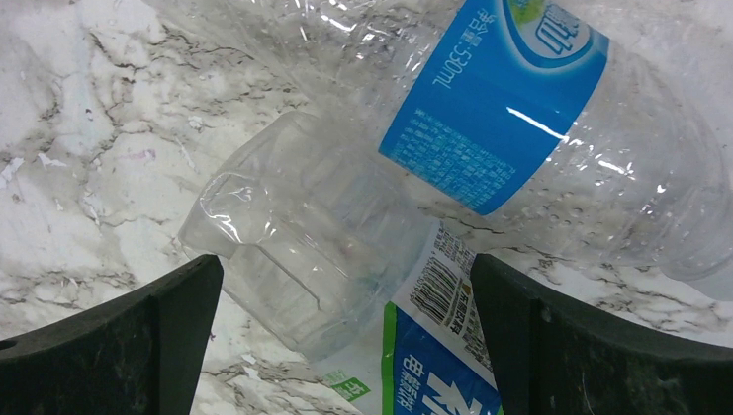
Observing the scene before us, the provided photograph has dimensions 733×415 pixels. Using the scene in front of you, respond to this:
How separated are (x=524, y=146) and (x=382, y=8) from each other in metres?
0.089

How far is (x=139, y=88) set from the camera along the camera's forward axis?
201 mm

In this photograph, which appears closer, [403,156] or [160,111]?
[403,156]

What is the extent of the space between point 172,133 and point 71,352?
0.153 metres

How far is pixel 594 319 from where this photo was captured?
88 millimetres

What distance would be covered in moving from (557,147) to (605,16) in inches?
2.89

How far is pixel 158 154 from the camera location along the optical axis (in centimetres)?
21.1

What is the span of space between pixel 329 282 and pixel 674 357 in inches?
3.99

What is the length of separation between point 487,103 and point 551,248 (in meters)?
0.093

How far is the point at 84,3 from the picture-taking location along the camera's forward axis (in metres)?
0.193

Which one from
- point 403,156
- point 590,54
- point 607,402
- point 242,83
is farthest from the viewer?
point 242,83

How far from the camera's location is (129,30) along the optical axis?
19.2cm

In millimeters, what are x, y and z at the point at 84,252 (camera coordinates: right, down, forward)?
(-166, 26, 248)

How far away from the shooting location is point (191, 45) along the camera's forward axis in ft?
0.615

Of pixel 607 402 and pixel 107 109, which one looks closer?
pixel 607 402

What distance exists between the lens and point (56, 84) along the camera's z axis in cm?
21.1

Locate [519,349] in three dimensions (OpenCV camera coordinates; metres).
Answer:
(0.038, 0.035, 0.106)

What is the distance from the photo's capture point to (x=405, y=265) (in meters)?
0.147

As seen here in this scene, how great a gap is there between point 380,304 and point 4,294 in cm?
28.4

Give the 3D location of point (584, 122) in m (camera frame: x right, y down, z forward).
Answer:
(0.053, -0.021, 0.104)

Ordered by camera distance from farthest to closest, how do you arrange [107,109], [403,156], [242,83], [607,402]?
1. [107,109]
2. [242,83]
3. [403,156]
4. [607,402]

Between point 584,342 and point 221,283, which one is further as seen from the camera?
point 221,283

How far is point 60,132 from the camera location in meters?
0.222
